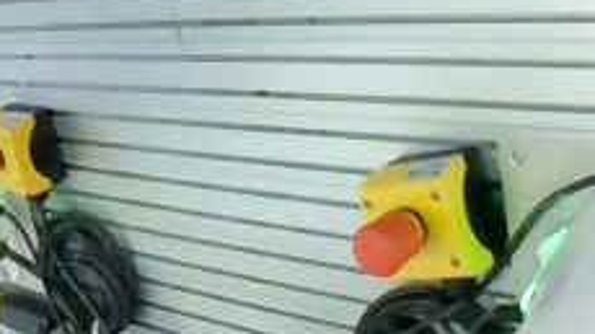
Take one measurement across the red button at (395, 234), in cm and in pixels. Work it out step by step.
Actual span ≈ 5.1 cm
Opposite edges: (359, 266), (418, 215)
Apparent span = √((418 − 359)² + (266 − 215)²) = 78 px
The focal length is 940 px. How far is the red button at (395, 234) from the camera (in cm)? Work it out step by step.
Depth = focal length × actual span ÷ apparent span = 940 × 5.1 ÷ 78 = 61.5 cm
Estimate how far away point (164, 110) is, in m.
0.84
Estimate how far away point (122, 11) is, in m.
0.82
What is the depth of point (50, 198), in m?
1.01
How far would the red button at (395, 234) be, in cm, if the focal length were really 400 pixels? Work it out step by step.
Depth = focal length × actual span ÷ apparent span = 400 × 5.1 ÷ 78 = 26.2 cm
